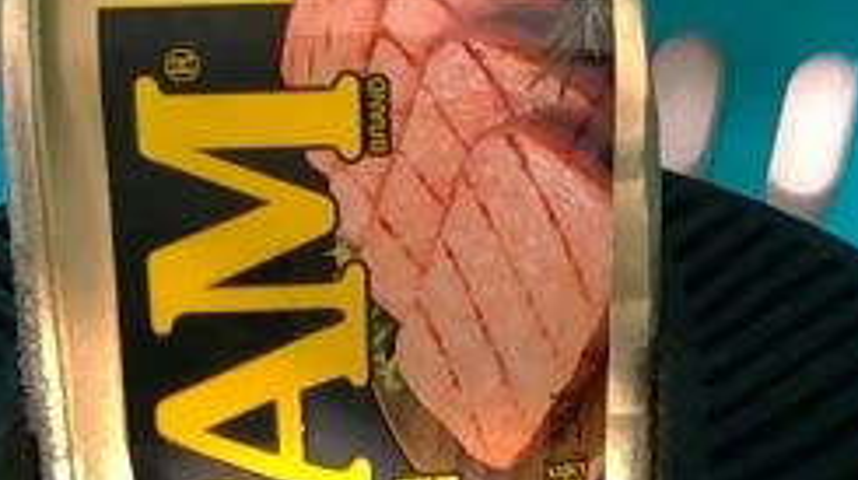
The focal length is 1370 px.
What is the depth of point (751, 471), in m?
0.09
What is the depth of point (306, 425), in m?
0.10
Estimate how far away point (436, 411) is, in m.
0.10
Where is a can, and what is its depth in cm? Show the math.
Pixel: (334, 145)
Endpoints: (30, 395), (654, 338)
Size in the image = sqrt((654 - 30)^2 + (395 - 338)^2) = 627 px
Physical size ≈ 4.7 cm
Depth = focal length * physical size / size in the image = 1370 * 4.7 / 627 = 10.3 cm
